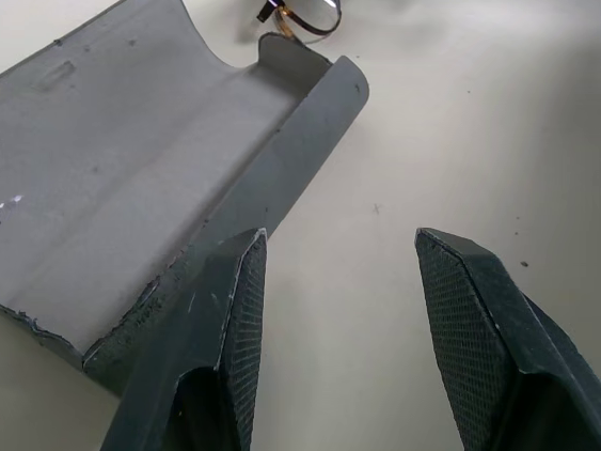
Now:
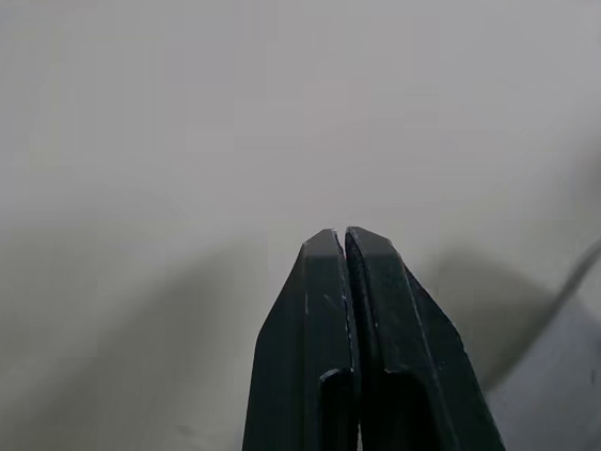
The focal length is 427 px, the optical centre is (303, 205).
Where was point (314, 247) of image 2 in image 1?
on the gripper
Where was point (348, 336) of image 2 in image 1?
on the gripper
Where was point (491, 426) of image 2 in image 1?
on the gripper
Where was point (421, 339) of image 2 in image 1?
on the gripper
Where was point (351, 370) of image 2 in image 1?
on the gripper
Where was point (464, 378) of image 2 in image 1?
on the gripper
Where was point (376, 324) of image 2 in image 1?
on the gripper
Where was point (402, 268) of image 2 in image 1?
on the gripper
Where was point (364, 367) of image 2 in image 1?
on the gripper
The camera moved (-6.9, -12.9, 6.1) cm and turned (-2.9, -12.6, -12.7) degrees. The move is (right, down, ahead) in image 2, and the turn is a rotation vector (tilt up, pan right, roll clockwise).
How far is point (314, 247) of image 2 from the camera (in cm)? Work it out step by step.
In image 1: it moves with the camera, so can't triangulate
Depth by eye ~ 8.3 cm
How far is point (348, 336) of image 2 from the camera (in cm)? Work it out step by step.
In image 1: it moves with the camera, so can't triangulate
Depth by eye ~ 6.3 cm
